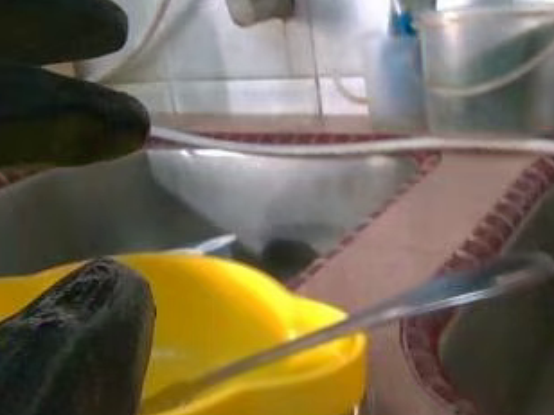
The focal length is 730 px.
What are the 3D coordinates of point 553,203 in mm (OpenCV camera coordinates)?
(183, -3, 470)

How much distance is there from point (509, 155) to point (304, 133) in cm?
20.4

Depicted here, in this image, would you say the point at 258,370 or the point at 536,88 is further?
the point at 536,88

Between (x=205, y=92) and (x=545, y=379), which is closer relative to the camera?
(x=545, y=379)

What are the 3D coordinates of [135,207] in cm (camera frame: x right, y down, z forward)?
(-14.2, 0.1, 75.1)

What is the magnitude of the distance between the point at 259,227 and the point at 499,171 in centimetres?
27.1

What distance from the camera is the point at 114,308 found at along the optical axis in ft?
0.278

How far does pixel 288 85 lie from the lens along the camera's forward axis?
72.2 centimetres

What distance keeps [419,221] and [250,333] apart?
0.674ft

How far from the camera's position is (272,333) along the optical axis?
233 mm

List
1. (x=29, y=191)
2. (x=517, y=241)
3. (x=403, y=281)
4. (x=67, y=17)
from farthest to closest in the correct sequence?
(x=29, y=191) → (x=517, y=241) → (x=403, y=281) → (x=67, y=17)

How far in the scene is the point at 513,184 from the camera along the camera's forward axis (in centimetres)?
45.2

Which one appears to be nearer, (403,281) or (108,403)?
(108,403)

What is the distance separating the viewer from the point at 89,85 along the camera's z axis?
0.631 feet

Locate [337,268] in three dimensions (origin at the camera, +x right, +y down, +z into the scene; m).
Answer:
(0.032, 0.032, 0.383)

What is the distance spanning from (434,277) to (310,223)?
0.307 metres

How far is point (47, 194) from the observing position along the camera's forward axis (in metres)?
0.718

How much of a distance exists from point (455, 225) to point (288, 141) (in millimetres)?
273

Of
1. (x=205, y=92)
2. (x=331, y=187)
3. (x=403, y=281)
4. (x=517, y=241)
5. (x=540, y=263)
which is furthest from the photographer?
(x=205, y=92)

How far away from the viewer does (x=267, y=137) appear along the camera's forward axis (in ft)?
2.214

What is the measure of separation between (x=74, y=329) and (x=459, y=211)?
0.375 m

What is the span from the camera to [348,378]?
0.635ft

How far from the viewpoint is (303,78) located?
0.710 metres
